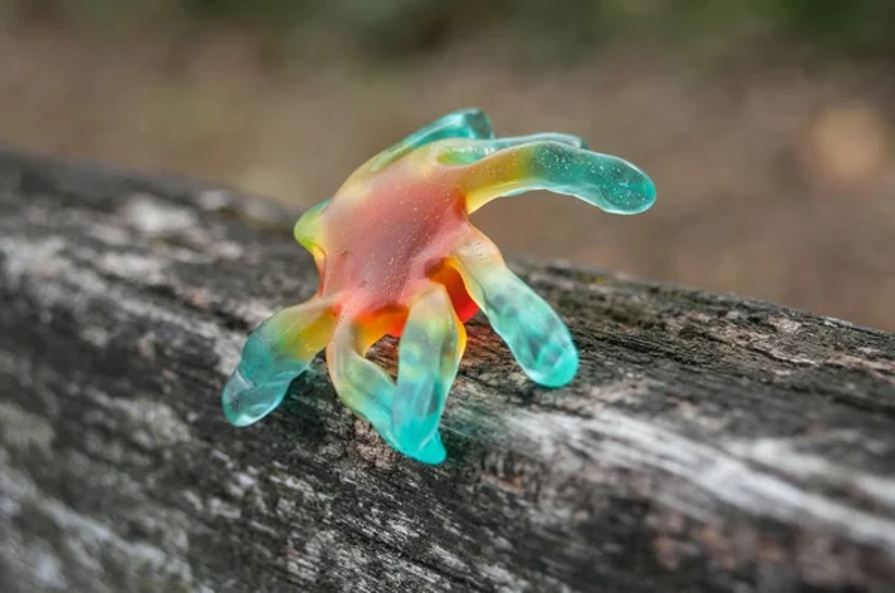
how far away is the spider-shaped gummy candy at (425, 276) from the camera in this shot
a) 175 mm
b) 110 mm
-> a
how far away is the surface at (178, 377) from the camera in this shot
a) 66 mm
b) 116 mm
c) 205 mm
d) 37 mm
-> c
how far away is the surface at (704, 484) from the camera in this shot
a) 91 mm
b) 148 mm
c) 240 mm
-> b
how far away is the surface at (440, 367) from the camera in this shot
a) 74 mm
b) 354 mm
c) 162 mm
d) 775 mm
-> c
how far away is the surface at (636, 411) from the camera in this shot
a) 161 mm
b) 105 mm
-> a
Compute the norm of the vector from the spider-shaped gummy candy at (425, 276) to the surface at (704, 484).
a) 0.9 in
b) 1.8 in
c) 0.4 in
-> b
